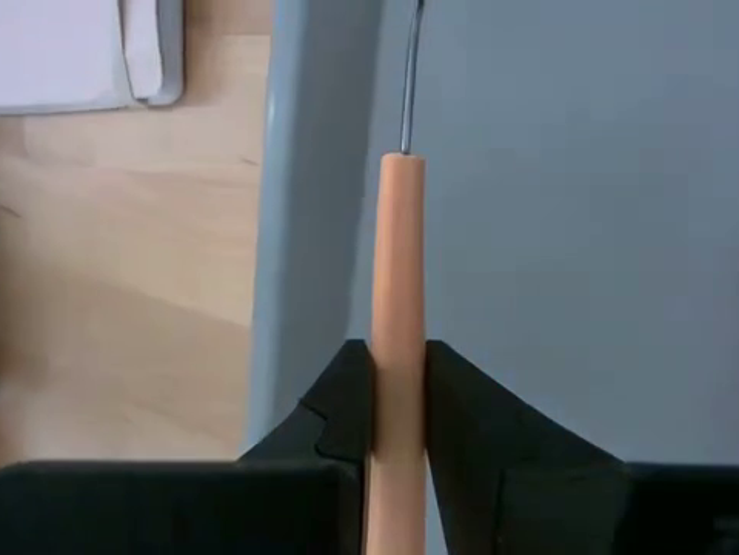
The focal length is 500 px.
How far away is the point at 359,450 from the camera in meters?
0.063

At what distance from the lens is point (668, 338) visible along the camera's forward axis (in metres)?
0.114

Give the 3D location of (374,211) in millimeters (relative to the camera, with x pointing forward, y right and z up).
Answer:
(141, 1, 18)

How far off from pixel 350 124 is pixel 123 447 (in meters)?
0.173

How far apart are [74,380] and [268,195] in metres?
0.157

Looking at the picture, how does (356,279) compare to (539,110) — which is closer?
(539,110)

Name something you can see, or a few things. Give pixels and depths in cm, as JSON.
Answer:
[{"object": "fork", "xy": [393, 245], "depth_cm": 9.9}, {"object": "tray floor", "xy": [590, 232], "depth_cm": 11.8}]

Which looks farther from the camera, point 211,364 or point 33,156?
point 33,156

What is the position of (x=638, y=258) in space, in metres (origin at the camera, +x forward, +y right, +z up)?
(0.114, 0.060, 0.004)

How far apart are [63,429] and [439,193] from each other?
215mm

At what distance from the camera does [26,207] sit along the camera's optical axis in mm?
219

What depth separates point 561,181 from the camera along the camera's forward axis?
0.120 metres

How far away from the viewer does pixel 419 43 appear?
12.9 centimetres

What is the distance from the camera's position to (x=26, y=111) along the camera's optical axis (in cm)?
19.9

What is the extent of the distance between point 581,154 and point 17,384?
274 mm

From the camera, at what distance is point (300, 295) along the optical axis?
137 mm

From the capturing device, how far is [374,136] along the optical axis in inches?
5.44
